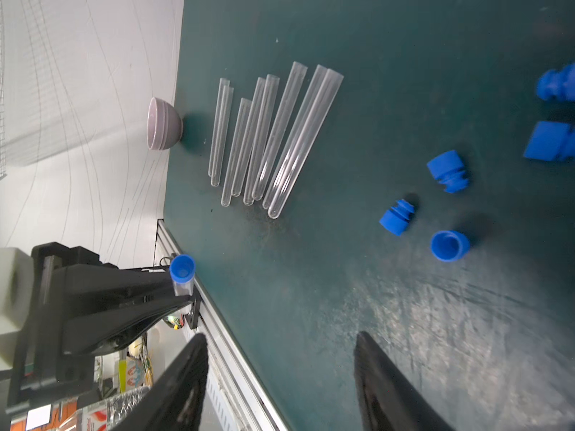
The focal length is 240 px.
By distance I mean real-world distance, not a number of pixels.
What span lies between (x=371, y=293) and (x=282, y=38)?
283 mm

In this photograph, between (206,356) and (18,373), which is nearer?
(206,356)

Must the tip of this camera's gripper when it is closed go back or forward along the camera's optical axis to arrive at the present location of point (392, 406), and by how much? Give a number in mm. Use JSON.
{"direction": "back", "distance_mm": 28}

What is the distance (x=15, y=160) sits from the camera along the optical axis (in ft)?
1.739

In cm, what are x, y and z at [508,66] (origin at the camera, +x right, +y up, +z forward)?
(12.0, 7.6, 13.6)

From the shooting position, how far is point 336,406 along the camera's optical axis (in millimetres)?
214

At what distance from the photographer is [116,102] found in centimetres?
61.2

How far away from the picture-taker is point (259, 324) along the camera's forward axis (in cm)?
30.7

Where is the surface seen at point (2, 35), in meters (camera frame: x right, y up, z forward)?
(-0.598, 0.352, 0.472)

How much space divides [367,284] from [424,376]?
0.062 m

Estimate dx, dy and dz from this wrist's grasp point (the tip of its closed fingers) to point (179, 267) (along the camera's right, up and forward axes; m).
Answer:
(-0.074, 0.014, 0.076)

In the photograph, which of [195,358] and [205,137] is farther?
[205,137]

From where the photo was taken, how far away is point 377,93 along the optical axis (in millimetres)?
193

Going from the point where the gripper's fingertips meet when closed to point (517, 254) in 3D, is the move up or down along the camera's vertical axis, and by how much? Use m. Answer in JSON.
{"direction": "up", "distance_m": 0.030}

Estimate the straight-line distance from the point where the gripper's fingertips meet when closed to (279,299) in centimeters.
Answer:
18.5

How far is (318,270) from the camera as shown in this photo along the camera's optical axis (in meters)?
0.234

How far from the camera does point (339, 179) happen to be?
0.715 feet

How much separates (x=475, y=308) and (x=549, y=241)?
47mm

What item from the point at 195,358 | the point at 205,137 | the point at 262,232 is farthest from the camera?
the point at 205,137

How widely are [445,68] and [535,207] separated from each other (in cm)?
9.3

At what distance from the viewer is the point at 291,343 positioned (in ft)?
0.854

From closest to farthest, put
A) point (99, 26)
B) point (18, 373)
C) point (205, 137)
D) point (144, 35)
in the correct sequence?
point (18, 373), point (205, 137), point (99, 26), point (144, 35)

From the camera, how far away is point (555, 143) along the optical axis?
11.3 cm

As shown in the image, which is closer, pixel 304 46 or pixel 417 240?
pixel 417 240

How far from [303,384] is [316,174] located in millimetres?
194

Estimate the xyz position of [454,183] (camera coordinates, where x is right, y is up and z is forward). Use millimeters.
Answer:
(97, 18, 146)

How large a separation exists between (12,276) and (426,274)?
0.223 meters
